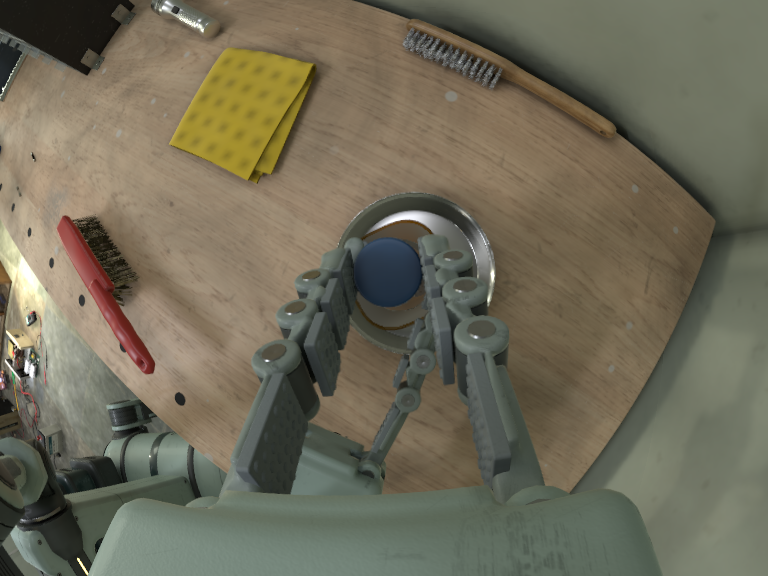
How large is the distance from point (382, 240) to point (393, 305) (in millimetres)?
30

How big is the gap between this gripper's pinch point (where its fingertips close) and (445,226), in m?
0.216

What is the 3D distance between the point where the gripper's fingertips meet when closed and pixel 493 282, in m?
0.194

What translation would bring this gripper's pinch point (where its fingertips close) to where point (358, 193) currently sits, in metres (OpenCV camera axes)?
(-0.028, -0.098, 0.219)

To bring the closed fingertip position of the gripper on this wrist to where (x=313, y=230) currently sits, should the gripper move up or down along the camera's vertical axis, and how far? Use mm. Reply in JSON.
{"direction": "up", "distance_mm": 59}

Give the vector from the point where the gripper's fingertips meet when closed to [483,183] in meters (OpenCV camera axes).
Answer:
(0.103, -0.107, 0.205)

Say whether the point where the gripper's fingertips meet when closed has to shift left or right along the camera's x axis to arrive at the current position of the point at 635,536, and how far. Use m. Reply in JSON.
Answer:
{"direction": "right", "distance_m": 0.029}

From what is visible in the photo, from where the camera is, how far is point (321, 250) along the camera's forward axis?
14.75 inches

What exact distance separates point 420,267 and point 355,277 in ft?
0.097

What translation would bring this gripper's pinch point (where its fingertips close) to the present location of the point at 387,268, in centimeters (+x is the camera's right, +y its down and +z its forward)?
(0.1, -0.7, 1.1)

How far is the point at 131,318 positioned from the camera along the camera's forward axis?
40.7 cm

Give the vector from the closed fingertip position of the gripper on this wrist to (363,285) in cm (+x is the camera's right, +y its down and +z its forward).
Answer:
(-1.0, 0.1, 1.2)

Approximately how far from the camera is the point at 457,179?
357mm

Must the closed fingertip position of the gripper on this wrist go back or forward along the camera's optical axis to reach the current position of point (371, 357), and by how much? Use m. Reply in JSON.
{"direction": "forward", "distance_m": 0.222}

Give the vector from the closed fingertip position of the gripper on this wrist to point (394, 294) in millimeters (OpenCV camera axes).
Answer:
(4, 5, 11)

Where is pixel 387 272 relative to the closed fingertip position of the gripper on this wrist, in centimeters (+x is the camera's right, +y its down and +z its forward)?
(0.1, -0.5, 1.1)

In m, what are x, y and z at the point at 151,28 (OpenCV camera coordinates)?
(-0.390, -0.435, 0.401)

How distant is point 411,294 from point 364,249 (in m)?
0.029

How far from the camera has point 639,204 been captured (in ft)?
1.096

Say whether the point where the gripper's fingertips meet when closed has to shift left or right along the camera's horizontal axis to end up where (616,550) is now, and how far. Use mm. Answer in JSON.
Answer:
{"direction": "right", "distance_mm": 25}
